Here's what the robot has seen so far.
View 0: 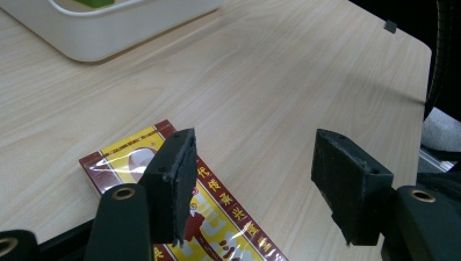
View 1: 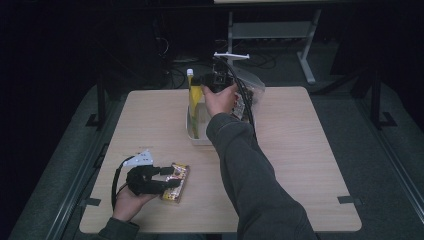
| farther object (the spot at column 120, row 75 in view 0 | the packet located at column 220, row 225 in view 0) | the spot at column 120, row 75 in view 0 |
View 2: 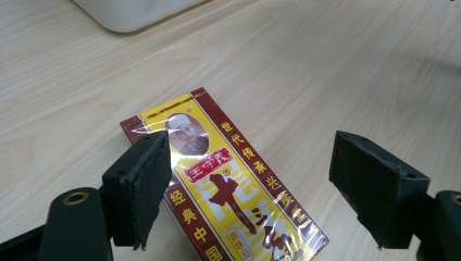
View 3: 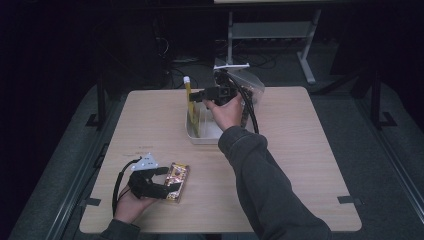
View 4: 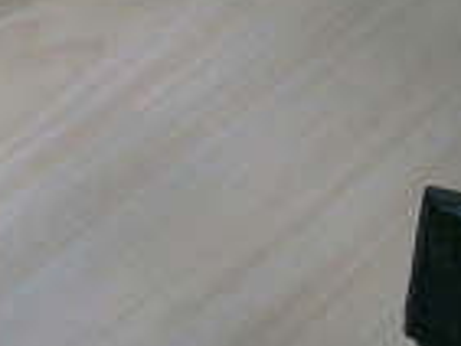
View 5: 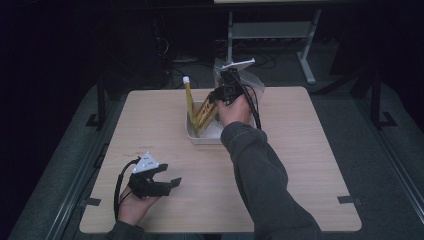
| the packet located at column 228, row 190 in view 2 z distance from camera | 127 millimeters |
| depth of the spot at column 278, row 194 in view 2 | 131 millimeters |
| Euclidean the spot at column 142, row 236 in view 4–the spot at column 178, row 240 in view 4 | 10 millimeters |
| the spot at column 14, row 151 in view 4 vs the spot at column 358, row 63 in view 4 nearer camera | the spot at column 14, row 151 in view 4 |
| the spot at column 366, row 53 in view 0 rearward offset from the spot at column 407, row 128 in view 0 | 86 millimeters |
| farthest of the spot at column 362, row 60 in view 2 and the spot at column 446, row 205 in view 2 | the spot at column 362, row 60 in view 2 |
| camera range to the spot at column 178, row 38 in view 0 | 272 millimeters |
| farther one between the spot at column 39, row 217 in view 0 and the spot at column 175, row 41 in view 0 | the spot at column 175, row 41 in view 0 |
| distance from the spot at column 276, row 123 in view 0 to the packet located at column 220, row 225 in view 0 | 122 millimeters |
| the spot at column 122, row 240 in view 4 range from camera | 186 millimeters |
